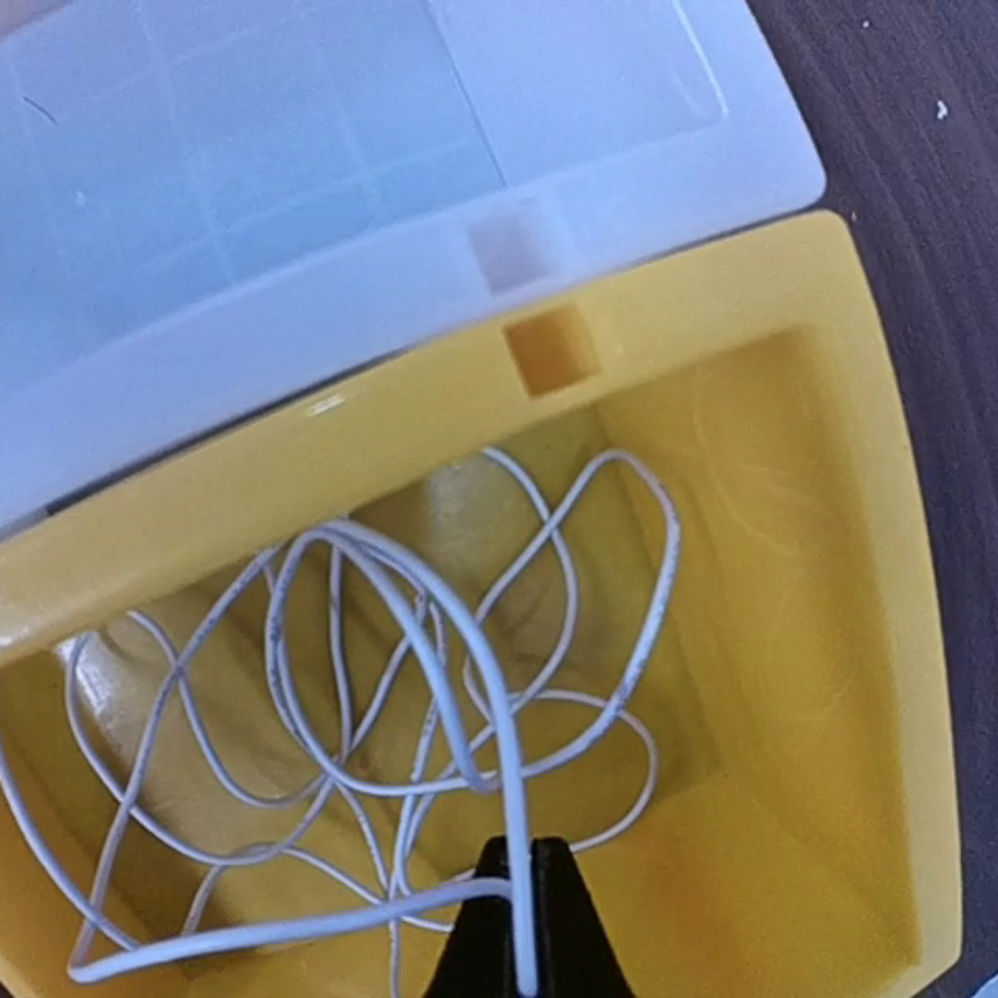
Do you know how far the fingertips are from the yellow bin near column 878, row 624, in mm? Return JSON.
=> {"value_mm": 60}
